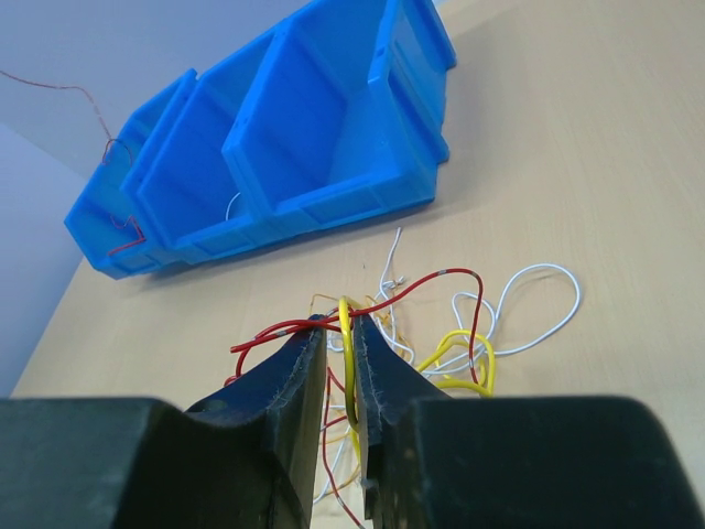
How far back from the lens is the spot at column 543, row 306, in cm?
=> approximately 26.2 centimetres
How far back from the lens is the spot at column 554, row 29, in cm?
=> approximately 38.6 centimetres
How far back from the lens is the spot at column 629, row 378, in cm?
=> approximately 21.7 centimetres
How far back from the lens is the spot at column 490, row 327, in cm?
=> approximately 27.2 centimetres
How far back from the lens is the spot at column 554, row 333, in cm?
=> approximately 25.0 centimetres
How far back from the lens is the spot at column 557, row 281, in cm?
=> approximately 26.5 centimetres
